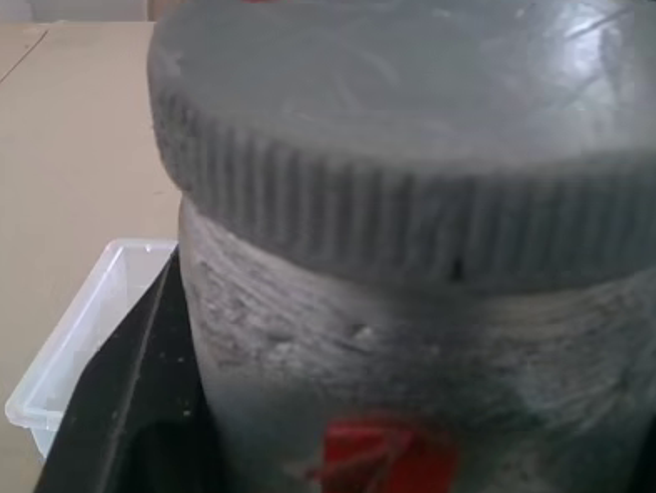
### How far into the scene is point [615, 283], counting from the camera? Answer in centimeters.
Its depth is about 5.9 cm.

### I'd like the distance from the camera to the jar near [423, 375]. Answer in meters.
I'd estimate 0.057 m.

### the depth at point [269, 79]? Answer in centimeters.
Its depth is about 5.9 cm.

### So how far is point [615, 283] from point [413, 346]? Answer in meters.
~0.019 m

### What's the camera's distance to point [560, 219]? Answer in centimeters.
The depth is 5.4 cm.

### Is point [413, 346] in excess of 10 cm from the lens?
no

